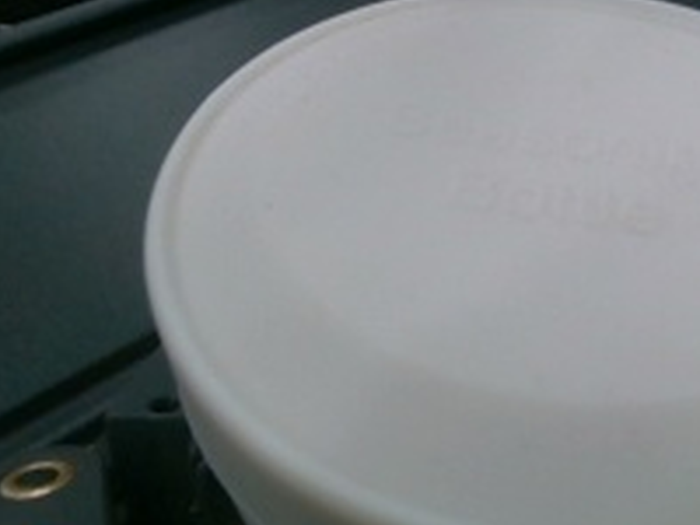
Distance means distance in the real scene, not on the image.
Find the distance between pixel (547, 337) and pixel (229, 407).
2.9 cm.
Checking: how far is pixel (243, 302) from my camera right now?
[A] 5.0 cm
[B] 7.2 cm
[B]
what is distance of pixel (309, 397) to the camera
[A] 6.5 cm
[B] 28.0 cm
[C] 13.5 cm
[A]
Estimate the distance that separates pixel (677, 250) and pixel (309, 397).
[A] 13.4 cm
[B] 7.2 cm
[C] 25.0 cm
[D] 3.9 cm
[D]
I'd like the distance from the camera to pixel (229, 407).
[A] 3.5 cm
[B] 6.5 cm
[B]
